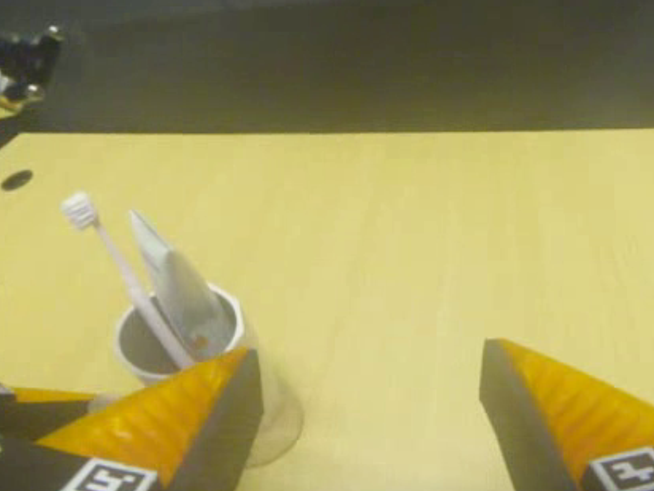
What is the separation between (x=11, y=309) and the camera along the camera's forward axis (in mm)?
434

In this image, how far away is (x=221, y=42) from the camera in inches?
23.72

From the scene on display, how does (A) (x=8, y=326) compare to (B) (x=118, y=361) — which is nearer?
(B) (x=118, y=361)

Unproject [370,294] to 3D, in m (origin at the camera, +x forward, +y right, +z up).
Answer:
(0.400, 0.034, -0.045)

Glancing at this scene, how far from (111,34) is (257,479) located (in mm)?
688

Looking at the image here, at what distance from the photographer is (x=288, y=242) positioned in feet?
1.538

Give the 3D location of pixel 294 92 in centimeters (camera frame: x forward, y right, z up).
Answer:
(61.7, -4.3, 21.7)

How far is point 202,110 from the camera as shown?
27.26 inches

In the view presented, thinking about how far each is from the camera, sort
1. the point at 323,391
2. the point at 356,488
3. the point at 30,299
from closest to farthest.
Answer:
the point at 356,488
the point at 323,391
the point at 30,299

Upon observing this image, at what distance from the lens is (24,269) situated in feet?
1.591

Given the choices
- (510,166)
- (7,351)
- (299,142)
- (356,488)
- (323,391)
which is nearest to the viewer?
(356,488)

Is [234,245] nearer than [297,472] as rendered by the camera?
No

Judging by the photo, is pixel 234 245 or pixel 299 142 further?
pixel 299 142

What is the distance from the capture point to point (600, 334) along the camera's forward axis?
32.3 centimetres

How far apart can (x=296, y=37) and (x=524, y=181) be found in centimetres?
32.9

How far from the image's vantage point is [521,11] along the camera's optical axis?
1.452 ft

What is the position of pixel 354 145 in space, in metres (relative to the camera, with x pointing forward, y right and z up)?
(0.597, 0.033, 0.135)

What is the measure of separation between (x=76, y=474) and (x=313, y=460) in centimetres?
23.7

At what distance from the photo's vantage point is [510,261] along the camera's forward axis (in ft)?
1.316

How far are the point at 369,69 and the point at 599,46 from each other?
0.877ft

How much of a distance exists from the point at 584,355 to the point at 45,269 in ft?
1.643

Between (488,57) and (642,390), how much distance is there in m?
0.411

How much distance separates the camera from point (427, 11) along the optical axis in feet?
1.569
